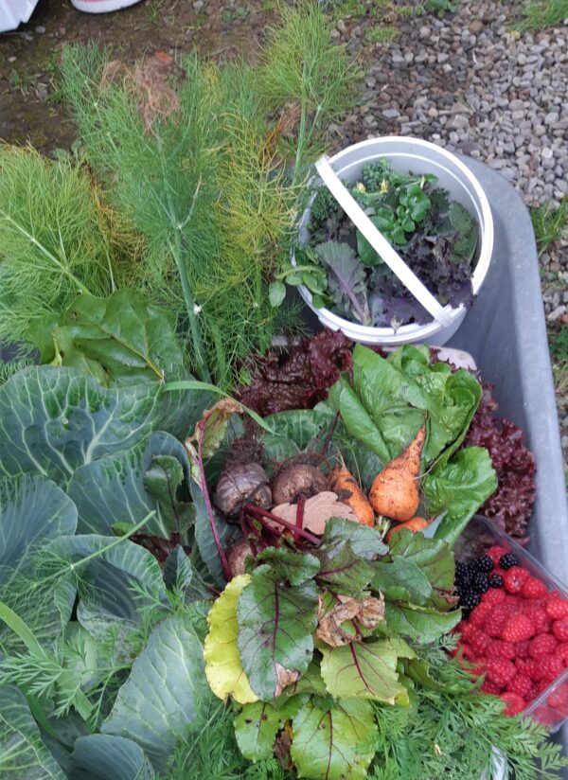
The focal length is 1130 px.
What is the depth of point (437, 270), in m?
1.276
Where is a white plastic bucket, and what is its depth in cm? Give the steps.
Position in the image: (457, 191)
Edges: (399, 345), (421, 140)
Size in pixels = √((421 - 399)² + (345 - 140)²) = 206 px
Physical size ≈ 24.4 cm
Distance = focal length × physical size / size in pixels = 1130 × 24.4 / 206 = 133.8 cm
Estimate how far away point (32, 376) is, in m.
1.067
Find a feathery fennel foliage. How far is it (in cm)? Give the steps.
Position in the image: (191, 198)
Edges: (92, 47), (248, 351)
Size in pixels = √((248 - 92)² + (351 - 47)²) = 342 px
Physical size ≈ 37.8 cm
Distance = focal length × physical size / size in pixels = 1130 × 37.8 / 342 = 124.9 cm
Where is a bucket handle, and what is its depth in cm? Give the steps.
Position in the image: (380, 242)
Edges: (317, 161), (446, 324)
Size in pixels = √((446 - 317)² + (324 - 161)²) = 208 px
Physical size ≈ 22.3 cm
Distance = focal length × physical size / size in pixels = 1130 × 22.3 / 208 = 121.1 cm
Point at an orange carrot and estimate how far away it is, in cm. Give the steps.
Position in the image: (399, 483)
Edges: (386, 516), (423, 425)
Size in pixels = √((423 - 386)² + (516 - 425)²) = 98 px
Physical size ≈ 9.8 cm
Distance = focal length × physical size / size in pixels = 1130 × 9.8 / 98 = 113.0 cm
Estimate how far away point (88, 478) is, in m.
1.080
